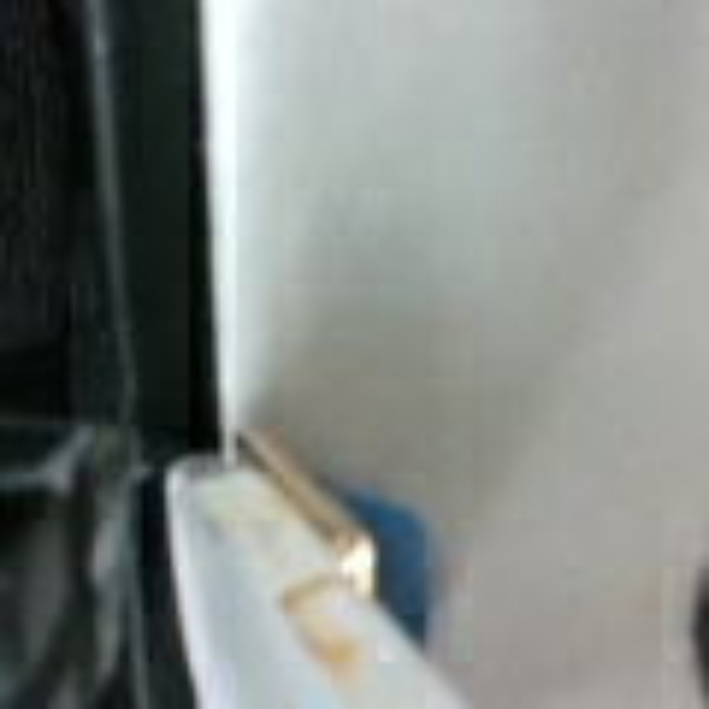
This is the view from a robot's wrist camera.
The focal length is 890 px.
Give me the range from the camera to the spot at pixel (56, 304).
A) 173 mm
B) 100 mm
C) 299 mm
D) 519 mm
A
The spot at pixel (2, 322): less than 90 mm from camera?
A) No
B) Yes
A
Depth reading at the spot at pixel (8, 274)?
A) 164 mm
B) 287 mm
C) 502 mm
A
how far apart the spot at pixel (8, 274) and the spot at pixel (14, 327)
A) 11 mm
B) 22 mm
A
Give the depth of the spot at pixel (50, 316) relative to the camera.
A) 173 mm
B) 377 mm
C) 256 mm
A
